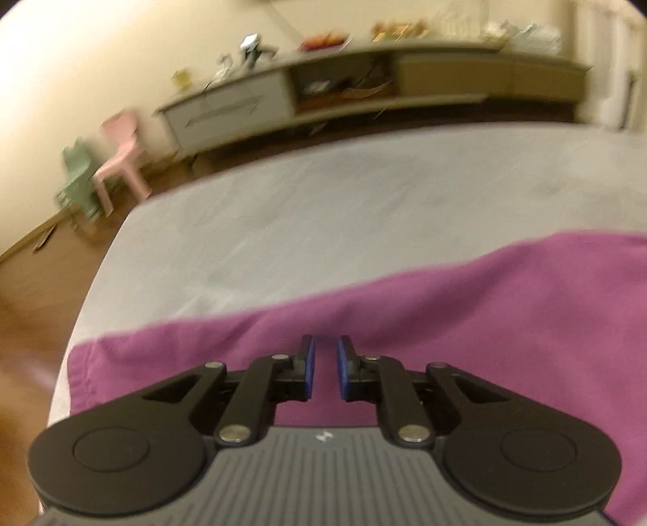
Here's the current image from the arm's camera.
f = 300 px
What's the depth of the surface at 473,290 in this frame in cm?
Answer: 17.9
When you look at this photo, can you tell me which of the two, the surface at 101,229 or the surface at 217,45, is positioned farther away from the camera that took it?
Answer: surface at 101,229
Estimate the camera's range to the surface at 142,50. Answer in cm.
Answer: 108.7
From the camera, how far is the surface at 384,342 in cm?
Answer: 17.9
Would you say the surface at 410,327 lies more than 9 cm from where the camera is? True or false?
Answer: true
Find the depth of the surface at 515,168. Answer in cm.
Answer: 27.3
